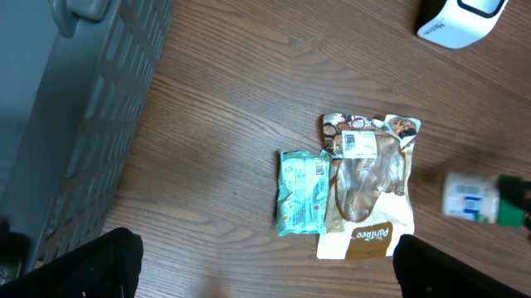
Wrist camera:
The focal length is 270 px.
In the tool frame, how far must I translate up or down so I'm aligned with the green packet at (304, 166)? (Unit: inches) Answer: Down: 4.6 inches.
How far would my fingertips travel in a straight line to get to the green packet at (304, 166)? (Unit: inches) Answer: About 11.5 inches.
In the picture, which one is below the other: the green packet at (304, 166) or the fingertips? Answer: The fingertips.
